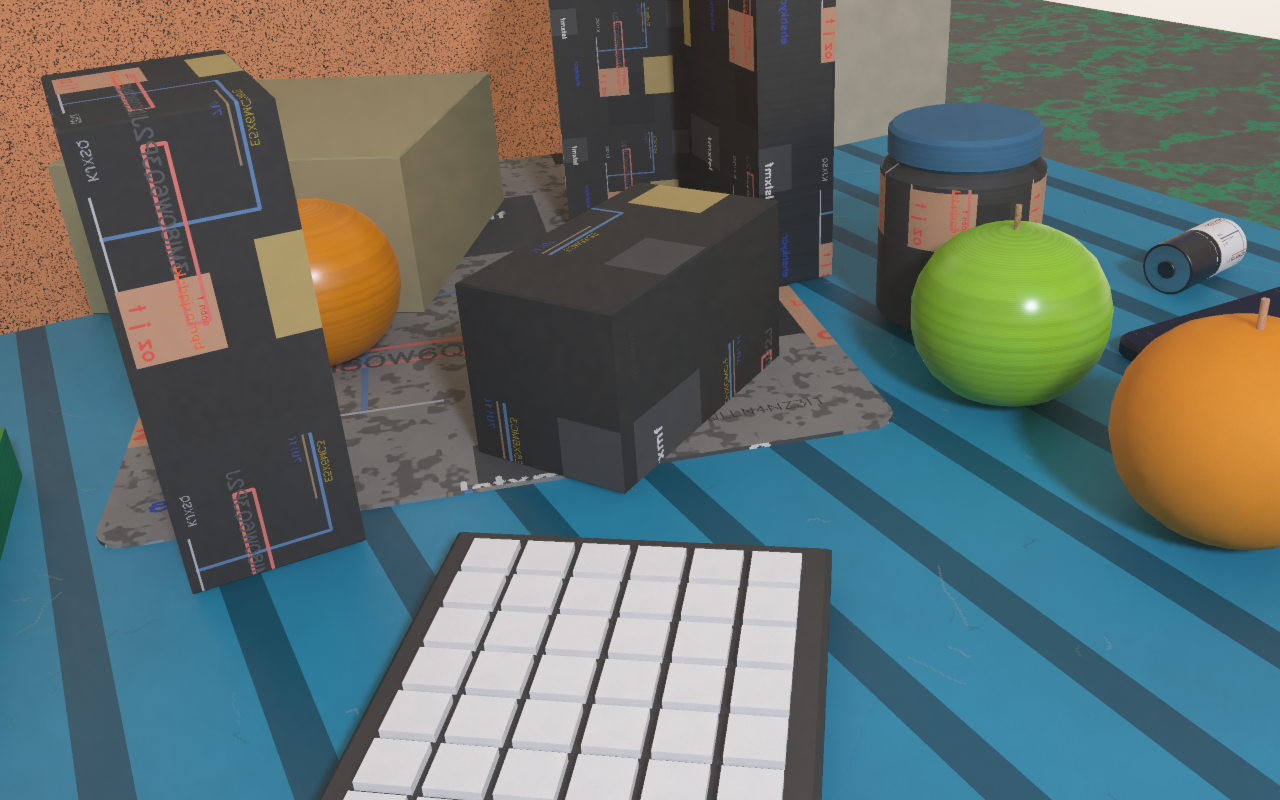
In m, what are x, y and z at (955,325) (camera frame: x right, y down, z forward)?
(0.124, -0.029, 0.465)

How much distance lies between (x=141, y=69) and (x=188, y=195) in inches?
3.09

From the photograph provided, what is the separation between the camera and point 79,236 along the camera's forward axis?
0.624 metres

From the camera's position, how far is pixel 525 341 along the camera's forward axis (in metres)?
0.444

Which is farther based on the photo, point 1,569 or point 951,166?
point 951,166

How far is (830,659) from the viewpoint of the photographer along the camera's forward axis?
365 millimetres

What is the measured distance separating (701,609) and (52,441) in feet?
1.062

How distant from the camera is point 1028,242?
0.464 metres

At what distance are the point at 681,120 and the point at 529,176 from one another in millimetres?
163

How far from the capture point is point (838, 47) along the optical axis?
319.6cm

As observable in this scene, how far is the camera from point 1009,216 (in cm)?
52.2

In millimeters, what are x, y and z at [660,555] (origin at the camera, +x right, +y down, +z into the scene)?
(7, 51, 390)

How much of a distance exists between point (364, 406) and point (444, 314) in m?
0.101

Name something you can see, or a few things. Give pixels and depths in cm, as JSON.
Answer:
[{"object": "battery", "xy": [1194, 256], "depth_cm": 57.2}]

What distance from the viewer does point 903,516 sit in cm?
43.1

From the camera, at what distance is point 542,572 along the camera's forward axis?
1.270 feet

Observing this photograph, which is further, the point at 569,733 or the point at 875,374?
the point at 875,374

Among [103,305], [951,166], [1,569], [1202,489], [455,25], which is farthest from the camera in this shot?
[455,25]
